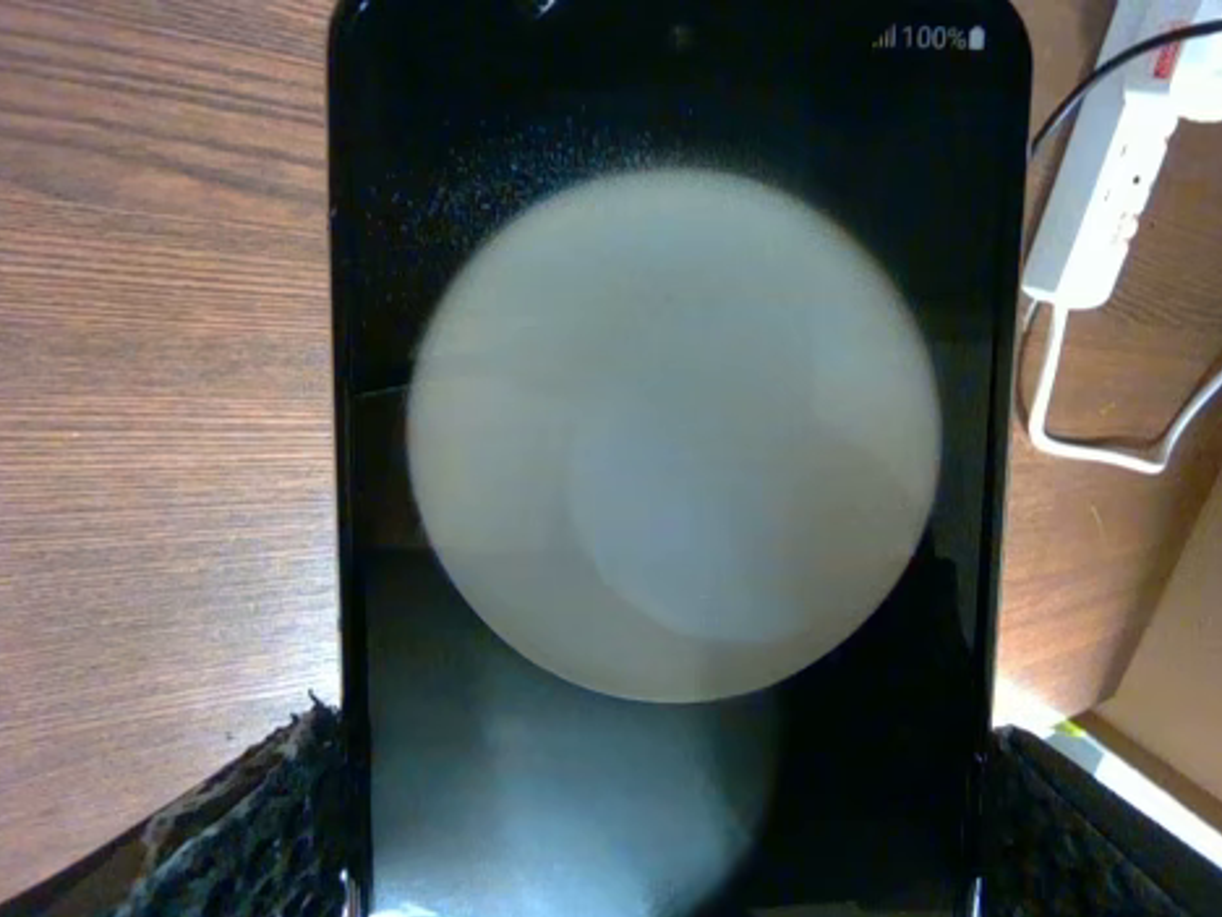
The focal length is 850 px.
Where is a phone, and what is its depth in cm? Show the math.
Pixel: (680, 471)
Endpoints: (340, 470), (1003, 470)
Apparent size = 1003 - 340 = 663 px
True size ≈ 7.1 cm
Depth = focal length × true size / apparent size = 850 × 7.1 / 663 = 9.1 cm
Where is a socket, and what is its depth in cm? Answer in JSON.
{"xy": [1118, 171], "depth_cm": 43.7}
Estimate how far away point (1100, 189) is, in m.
0.436
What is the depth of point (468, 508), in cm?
9.0
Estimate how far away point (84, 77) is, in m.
0.207
